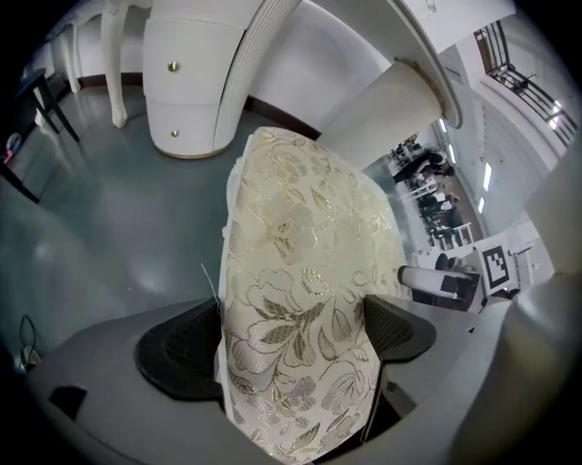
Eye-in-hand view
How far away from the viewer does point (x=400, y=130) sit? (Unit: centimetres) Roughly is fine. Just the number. 41
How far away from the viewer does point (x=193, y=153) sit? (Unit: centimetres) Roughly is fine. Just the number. 37
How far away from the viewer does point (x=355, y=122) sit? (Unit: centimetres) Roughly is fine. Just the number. 46
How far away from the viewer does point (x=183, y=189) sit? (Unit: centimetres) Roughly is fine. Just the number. 33
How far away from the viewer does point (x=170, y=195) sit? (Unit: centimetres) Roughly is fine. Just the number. 30
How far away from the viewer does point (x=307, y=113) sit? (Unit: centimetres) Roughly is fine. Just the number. 69
